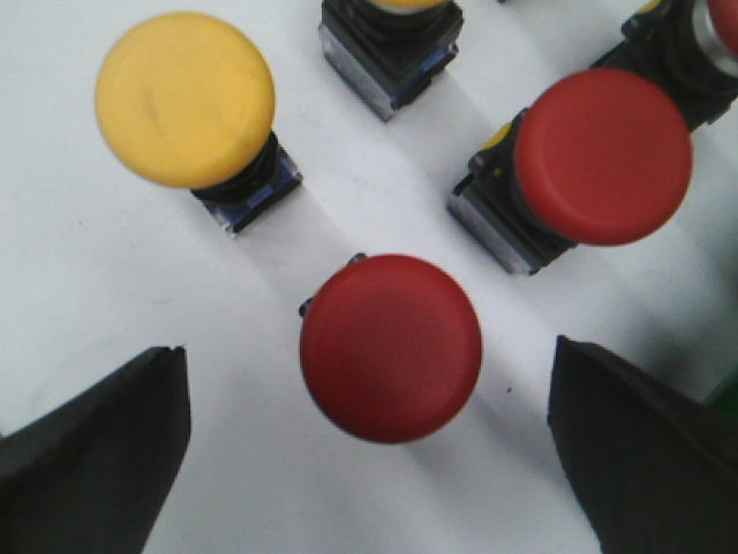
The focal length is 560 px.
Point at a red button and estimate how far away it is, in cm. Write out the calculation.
Position in the image: (390, 341)
Edges: (390, 255), (390, 442)
Size in pixels = 442 - 255 = 187 px
Actual size: about 3.8 cm
Distance from the camera = focal length * actual size / size in pixels = 560 * 3.8 / 187 = 11.4 cm
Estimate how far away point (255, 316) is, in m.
0.19
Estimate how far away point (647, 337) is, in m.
0.20
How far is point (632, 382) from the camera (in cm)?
8.6
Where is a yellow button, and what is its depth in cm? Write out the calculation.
Position in the image: (186, 95)
Edges: (96, 100), (273, 100)
Size in pixels = 273 - 96 = 177 px
Actual size: about 3.7 cm
Distance from the camera = focal length * actual size / size in pixels = 560 * 3.7 / 177 = 11.7 cm
